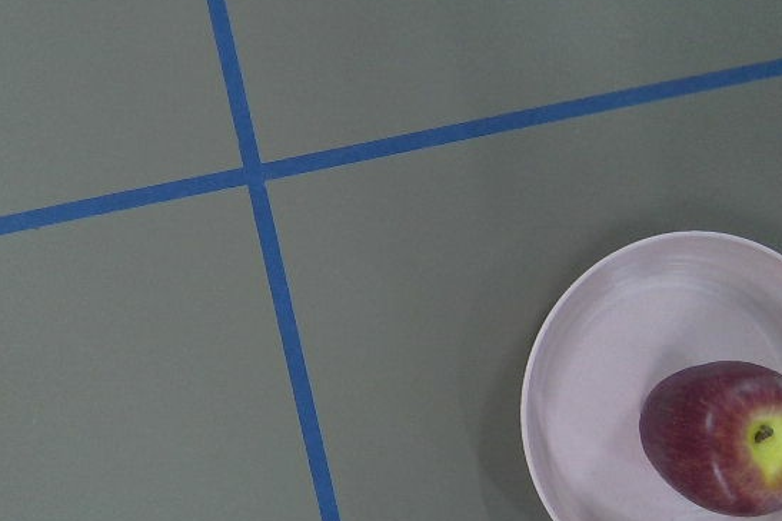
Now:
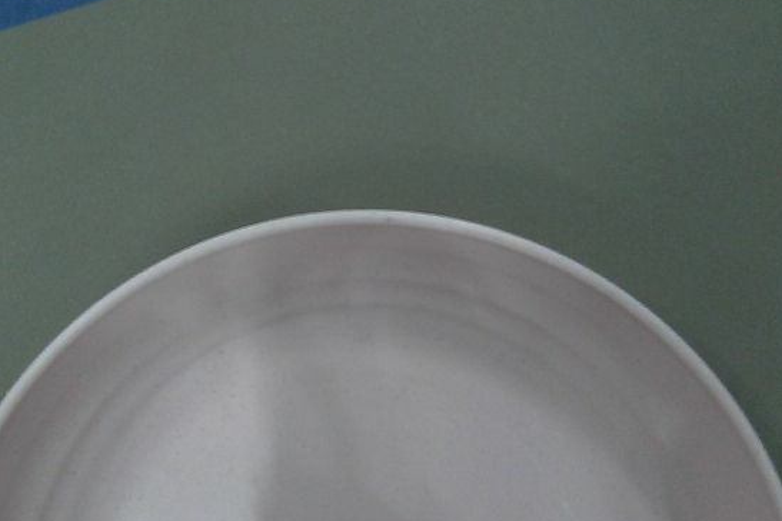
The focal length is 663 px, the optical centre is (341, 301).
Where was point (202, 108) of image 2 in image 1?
[615, 175]
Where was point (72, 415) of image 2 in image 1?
[573, 309]
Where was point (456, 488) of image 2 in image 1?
[723, 355]
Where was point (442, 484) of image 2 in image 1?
[717, 352]
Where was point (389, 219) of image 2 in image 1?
[720, 236]
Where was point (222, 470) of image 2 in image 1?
[623, 340]
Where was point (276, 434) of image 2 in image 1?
[648, 326]
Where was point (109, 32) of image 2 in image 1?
[574, 136]
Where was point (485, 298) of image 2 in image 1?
[747, 272]
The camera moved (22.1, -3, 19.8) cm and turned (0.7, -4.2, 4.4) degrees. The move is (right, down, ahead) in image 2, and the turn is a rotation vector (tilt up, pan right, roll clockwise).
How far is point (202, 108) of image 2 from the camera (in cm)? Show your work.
Match in image 1: (615, 175)
Lens distortion: small
Corrected for the turn = (615, 175) rotated by (-0.7, 4.2, -4.4) degrees = (662, 156)
Parallax in x = 662 - 202 = 460 px
Pixels from centre = 662 - 341 = 321 px
Depth = (focal length × move right - pixels from centre × move ahead) / parallax = (663 × 22.1 - 321 × 19.8) / 460 = (14652.3 - 6355.8) / 460 = 8296.5 / 460 = 18.0 cm
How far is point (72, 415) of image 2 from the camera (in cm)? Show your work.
Match in image 1: (573, 309)
Lens distortion: small
Corrected for the turn = (573, 309) rotated by (-0.7, 4.2, -4.4) degrees = (629, 297)
Parallax in x = 629 - 72 = 557 px
Pixels from centre = 629 - 341 = 288 px
Depth = (focal length × move right - pixels from centre × move ahead) / parallax = (663 × 22.1 - 288 × 19.8) / 557 = (14652.3 - 5702.4) / 557 = 8949.9 / 557 = 16.1 cm
